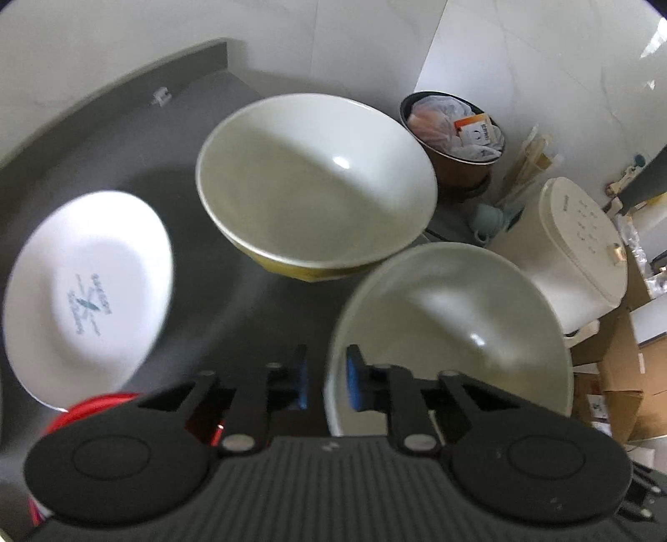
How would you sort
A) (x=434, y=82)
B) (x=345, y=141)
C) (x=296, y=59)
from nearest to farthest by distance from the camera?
(x=345, y=141), (x=296, y=59), (x=434, y=82)

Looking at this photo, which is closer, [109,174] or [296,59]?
[109,174]

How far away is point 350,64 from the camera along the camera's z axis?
508mm

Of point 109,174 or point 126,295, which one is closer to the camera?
point 126,295

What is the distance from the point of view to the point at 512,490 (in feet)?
0.132

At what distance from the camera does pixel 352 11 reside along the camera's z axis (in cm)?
39.0

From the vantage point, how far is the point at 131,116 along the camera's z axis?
285mm

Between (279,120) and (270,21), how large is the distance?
271 millimetres

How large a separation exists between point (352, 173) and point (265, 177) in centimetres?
6.9

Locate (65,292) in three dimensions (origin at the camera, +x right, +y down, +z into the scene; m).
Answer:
(-0.219, 0.012, 0.189)

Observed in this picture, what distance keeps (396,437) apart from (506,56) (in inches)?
29.83

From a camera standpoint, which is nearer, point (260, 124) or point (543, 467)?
point (543, 467)

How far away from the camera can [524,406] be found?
6.7cm

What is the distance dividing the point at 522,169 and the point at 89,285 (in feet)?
2.295

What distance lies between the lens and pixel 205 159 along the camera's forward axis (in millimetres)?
172

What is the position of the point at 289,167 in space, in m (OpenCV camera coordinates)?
(-0.033, -0.089, 0.242)

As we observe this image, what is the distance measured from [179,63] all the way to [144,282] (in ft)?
0.932

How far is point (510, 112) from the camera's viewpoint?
558 mm

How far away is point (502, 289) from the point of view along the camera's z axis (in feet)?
0.572

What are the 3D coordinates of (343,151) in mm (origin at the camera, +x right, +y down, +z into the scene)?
(10, -100, 235)

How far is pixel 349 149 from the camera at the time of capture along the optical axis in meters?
0.233

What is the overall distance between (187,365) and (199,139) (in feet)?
0.729

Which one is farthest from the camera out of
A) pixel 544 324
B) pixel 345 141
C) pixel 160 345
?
pixel 345 141
